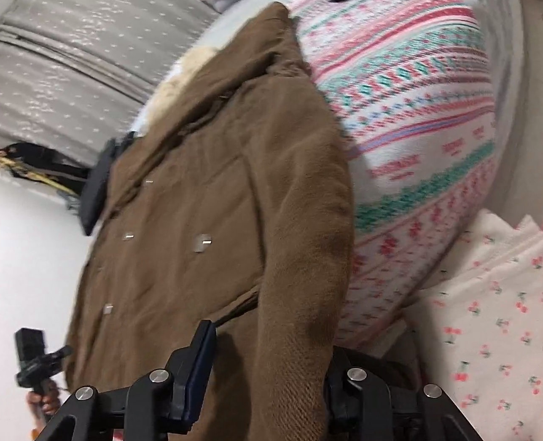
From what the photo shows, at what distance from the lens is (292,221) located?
10.5 centimetres

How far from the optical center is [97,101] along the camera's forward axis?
1822mm

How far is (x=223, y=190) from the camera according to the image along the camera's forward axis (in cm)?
20.7

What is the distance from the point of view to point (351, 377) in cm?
7.0

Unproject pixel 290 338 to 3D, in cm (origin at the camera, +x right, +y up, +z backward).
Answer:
(0.7, -3.8, -7.7)

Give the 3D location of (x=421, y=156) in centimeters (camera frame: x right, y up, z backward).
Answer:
(9.7, 4.5, -14.5)

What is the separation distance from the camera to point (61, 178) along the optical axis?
1810 mm

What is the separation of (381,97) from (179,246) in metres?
0.201

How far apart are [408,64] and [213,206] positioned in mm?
202

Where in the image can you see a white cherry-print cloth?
[511, 334]

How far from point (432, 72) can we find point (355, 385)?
21.3 centimetres

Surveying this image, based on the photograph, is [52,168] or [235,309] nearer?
[235,309]

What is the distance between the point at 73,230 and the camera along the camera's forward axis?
6.250 feet

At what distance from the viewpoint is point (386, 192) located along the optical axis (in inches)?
5.81

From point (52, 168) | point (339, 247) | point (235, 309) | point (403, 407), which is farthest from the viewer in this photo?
point (52, 168)

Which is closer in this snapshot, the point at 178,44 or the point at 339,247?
the point at 339,247

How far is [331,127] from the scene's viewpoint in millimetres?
145

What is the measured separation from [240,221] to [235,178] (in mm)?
47
